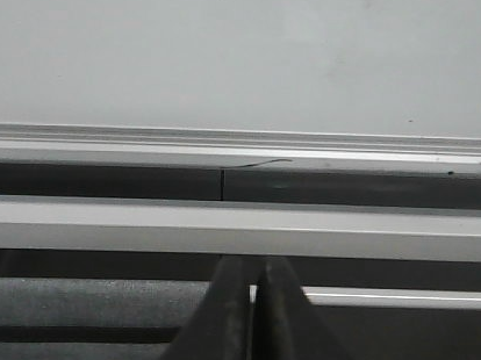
The left-right offset of the whiteboard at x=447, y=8 with respect to the end effector is 3.0 inches to the right.
In the gripper frame, the whiteboard's up/down displacement from the approach line is 1.6 inches up.
